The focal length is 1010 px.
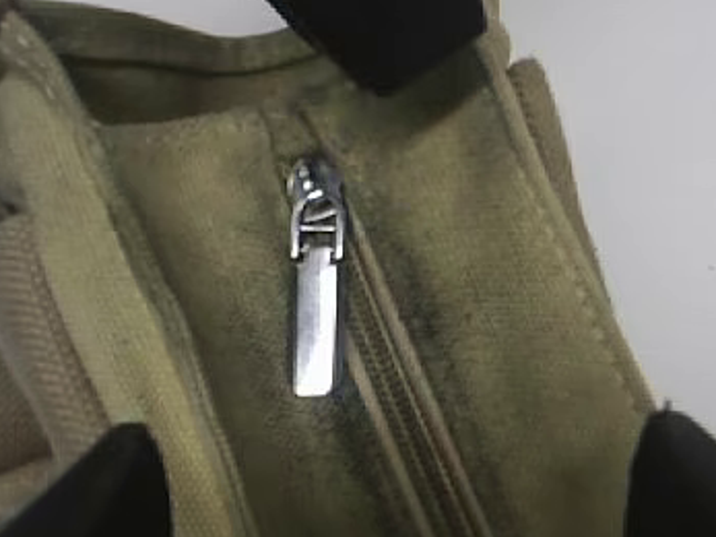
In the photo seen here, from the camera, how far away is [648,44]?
390mm

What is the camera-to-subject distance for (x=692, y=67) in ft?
1.274

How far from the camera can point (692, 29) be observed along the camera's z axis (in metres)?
0.393

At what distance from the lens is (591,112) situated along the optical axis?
14.93 inches

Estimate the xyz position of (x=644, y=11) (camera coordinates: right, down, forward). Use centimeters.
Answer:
(11.2, -10.0, 39.4)

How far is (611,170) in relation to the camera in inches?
14.69

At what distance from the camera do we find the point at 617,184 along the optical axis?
1.219 ft

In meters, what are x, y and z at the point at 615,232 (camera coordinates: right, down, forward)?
(0.094, -0.013, 0.366)

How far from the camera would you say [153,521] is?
11.2 centimetres

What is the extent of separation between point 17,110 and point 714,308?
273 mm

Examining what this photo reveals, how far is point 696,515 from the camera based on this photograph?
9.6 centimetres

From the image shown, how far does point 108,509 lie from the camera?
0.323 ft

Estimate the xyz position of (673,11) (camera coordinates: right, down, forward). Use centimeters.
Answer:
(12.4, -10.1, 39.5)
